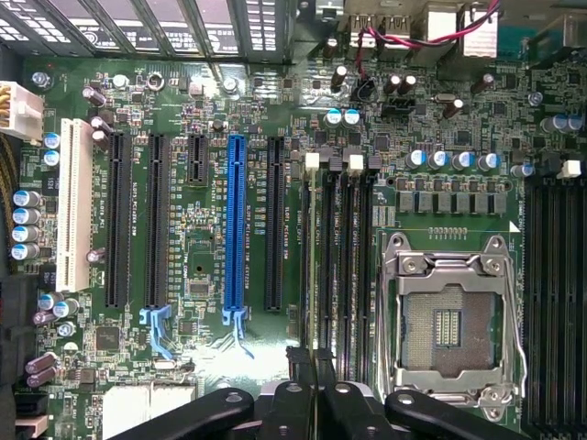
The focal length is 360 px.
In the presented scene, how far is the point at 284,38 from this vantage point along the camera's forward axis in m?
0.173

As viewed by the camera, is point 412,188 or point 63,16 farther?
point 412,188

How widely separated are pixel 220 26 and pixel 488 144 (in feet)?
0.510

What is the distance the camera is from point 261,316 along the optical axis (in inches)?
7.68

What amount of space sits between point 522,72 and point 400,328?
161 millimetres

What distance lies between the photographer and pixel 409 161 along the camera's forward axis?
198mm

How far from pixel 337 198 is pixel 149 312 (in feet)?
0.373

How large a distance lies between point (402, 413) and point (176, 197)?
0.502 ft

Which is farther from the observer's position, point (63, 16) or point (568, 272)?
point (568, 272)

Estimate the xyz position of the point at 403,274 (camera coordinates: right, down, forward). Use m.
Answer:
(0.059, 0.027, 0.194)

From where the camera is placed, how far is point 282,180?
0.641 feet

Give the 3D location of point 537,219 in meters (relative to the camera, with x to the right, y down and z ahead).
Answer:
(0.137, -0.003, 0.201)

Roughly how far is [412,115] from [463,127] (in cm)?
3.0

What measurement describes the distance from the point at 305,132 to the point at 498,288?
0.443 ft

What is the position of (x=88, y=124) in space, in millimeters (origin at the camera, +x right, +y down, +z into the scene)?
(-106, -52, 185)

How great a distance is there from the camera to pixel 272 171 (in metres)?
0.194

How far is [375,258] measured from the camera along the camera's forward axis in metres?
0.197

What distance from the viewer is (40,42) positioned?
180 mm

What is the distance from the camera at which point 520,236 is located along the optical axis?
0.202 m

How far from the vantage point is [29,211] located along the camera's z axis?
18.5cm
